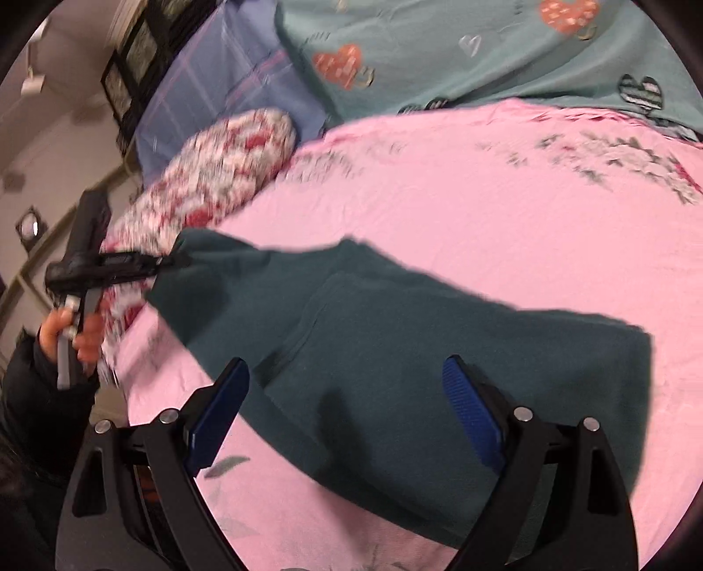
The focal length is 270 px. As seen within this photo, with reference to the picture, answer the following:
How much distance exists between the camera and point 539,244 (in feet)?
0.59

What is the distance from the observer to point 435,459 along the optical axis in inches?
4.04

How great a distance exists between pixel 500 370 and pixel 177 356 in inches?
12.24

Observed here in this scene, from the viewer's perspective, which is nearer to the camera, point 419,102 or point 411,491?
point 411,491

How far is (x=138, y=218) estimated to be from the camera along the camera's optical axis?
1.846 feet

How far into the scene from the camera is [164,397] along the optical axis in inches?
8.34

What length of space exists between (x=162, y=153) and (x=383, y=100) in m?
1.24

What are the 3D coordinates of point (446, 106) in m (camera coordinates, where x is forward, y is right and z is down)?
(0.479, 0.221, -0.403)

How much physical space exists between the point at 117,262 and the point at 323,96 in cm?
70.5

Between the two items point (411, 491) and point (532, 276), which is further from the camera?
point (532, 276)

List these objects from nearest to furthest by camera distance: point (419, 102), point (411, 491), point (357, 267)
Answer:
point (411, 491), point (357, 267), point (419, 102)

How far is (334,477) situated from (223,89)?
1.08m

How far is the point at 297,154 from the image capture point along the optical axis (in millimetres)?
699

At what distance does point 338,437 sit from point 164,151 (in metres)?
1.59

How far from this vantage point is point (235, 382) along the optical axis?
9.7 centimetres

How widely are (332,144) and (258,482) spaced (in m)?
0.71

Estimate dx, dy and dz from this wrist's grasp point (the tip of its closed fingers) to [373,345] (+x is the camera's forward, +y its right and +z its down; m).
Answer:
(0.035, 0.015, 0.000)

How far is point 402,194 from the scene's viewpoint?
0.33 m

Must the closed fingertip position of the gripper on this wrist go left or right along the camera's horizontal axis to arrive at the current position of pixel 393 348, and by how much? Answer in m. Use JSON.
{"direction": "right", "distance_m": 0.026}

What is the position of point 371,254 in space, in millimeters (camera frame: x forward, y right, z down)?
(248, 22, -29)

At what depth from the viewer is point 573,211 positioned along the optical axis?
185 millimetres

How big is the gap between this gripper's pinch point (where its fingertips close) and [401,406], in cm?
3.8

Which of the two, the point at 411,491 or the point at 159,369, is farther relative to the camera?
the point at 159,369

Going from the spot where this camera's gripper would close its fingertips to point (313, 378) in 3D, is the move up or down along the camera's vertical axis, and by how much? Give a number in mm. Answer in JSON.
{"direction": "down", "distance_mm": 23}

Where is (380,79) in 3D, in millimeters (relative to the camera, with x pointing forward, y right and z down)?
(527, 82, -518)

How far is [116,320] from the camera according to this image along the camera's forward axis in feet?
1.22

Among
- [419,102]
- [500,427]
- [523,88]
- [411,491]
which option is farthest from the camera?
[419,102]
